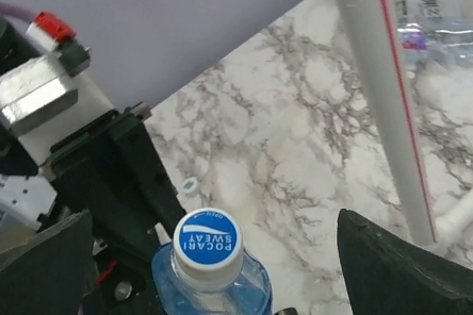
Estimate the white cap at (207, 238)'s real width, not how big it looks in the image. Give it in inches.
1.1 inches.
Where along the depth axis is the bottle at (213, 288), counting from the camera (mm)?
181 millimetres.
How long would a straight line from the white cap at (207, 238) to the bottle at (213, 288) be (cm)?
2.5 centimetres.
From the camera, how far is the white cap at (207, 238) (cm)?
17.2 centimetres.
